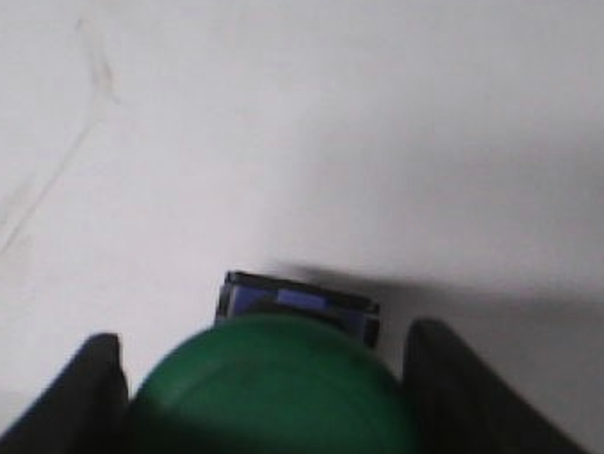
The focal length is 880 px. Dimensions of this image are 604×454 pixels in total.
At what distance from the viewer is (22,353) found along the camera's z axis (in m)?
0.199

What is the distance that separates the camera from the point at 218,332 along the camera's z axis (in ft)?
0.321

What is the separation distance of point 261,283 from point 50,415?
0.182ft

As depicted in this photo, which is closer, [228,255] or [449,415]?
[449,415]

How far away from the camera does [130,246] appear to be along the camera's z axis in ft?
0.648

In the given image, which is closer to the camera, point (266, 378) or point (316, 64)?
point (266, 378)

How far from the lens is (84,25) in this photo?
0.655ft

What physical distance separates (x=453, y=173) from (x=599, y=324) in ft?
0.139

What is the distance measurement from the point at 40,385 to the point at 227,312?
76 mm

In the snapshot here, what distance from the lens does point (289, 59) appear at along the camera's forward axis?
194 mm

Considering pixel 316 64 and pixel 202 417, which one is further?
pixel 316 64

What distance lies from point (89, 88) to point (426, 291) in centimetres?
8.9

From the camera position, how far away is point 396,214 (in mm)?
191

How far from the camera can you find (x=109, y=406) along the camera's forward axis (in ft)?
0.323

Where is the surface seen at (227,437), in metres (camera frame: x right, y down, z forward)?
(-0.008, 0.022, 0.093)

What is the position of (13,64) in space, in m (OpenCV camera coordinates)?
(-0.068, -0.038, 0.202)

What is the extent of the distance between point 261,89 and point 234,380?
11.1 centimetres

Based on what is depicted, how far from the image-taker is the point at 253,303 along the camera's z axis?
0.446 ft

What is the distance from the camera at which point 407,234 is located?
190 mm

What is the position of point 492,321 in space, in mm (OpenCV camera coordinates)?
(40, 20, 189)

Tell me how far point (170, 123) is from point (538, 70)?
81mm
